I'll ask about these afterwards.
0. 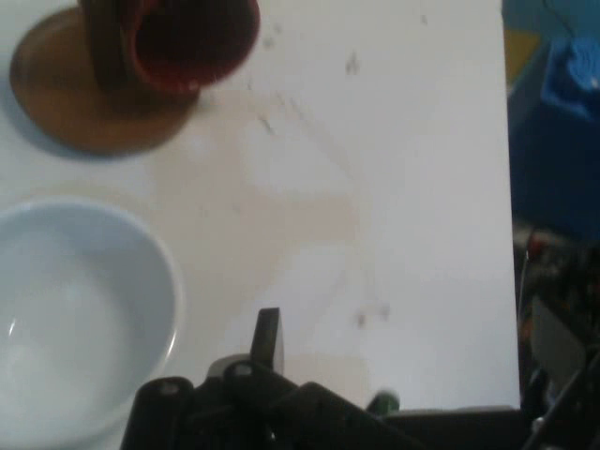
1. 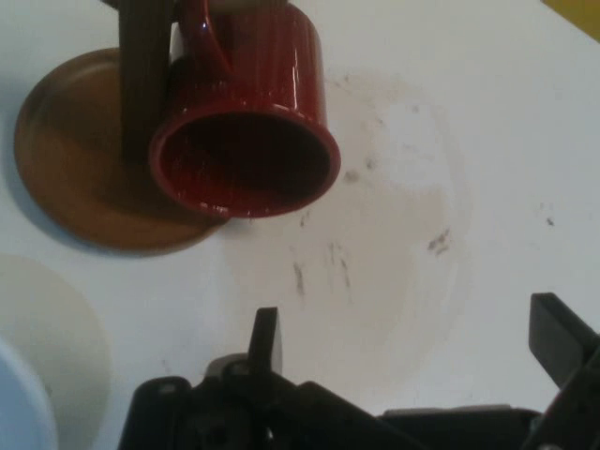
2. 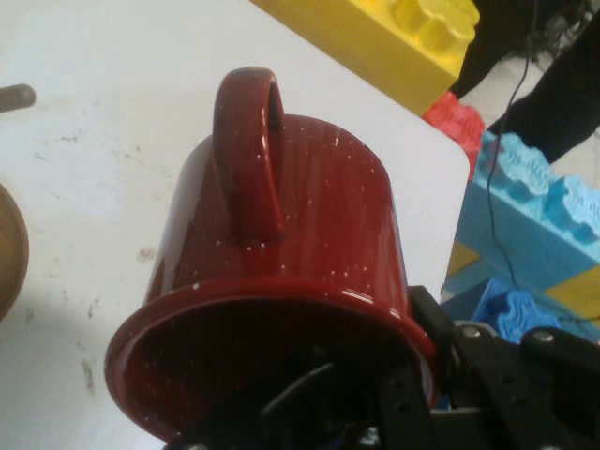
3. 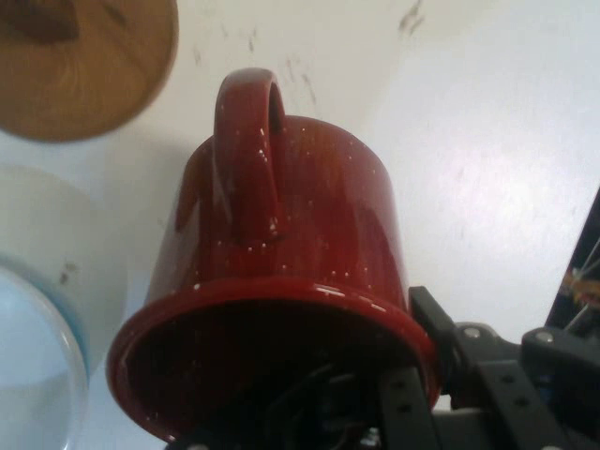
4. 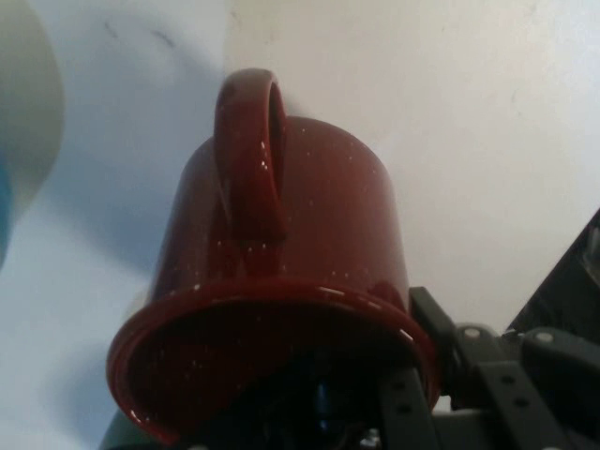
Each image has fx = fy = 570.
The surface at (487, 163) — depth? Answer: The surface at (487, 163) sits about 286 mm away.
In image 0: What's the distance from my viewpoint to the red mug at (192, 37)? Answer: Somewhere near 444 mm.
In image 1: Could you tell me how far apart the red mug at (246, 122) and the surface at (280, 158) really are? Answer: About 35 mm, straight-line.
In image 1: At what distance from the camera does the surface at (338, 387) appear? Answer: Maybe 345 mm.
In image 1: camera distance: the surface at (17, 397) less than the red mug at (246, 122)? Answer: Yes
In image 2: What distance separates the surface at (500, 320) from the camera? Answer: 732 mm or so.
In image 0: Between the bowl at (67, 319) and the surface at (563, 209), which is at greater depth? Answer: The surface at (563, 209) is the farther one.
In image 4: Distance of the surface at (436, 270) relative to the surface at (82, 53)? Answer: Around 209 mm, point to point.
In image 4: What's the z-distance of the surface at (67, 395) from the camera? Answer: The camera is 345 mm from the surface at (67, 395).
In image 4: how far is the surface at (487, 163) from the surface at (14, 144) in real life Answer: Estimated: 237 mm.
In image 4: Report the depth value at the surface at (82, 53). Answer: Approximately 268 mm.
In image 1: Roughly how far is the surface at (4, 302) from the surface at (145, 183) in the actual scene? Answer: It's about 103 mm.
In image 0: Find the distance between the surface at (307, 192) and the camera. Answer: I'd estimate 463 mm.
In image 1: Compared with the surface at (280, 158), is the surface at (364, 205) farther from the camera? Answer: Yes
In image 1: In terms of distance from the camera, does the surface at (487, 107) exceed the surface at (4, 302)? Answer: Yes
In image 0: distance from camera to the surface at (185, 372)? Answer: Around 384 mm.
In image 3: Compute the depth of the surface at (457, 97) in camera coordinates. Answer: The camera is 360 mm from the surface at (457, 97).
